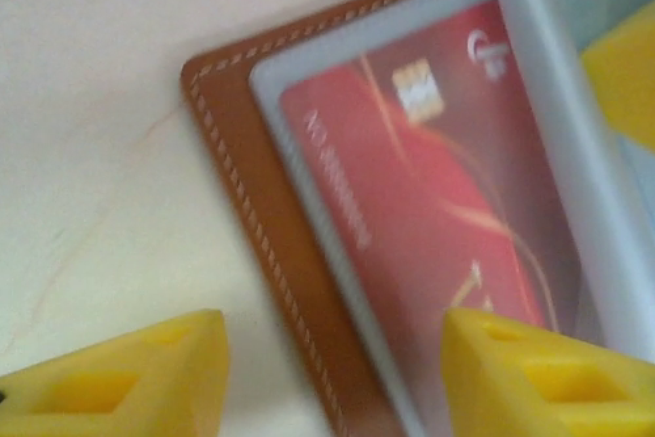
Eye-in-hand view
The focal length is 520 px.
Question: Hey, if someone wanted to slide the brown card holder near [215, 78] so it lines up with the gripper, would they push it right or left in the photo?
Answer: Right.

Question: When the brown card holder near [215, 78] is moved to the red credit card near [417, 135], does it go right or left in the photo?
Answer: Right.

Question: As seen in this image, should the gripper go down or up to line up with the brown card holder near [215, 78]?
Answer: Up.

